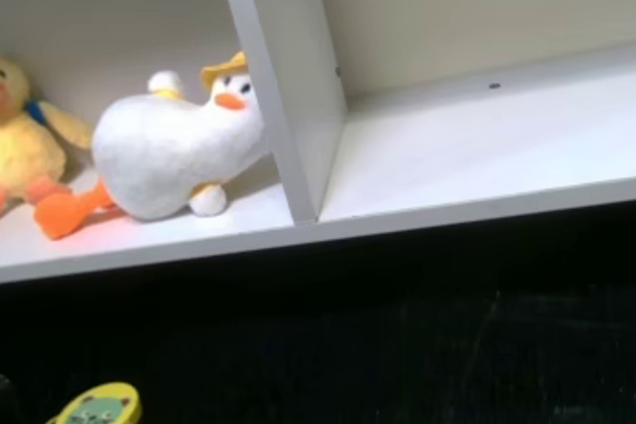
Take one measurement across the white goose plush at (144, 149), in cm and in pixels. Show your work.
Actual span ≈ 7.5 cm
Endpoints: (131, 96), (161, 216)
Span in the image = √((161 - 131)² + (216 - 96)²) = 124 px
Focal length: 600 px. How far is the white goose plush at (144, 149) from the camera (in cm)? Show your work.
Depth = focal length × actual span / span in the image = 600 × 7.5 / 124 = 36.3 cm
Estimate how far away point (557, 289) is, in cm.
35.6
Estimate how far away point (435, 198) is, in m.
0.308
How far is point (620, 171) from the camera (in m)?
0.288
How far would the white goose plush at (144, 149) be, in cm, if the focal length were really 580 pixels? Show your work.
Depth = focal length × actual span / span in the image = 580 × 7.5 / 124 = 35.1 cm
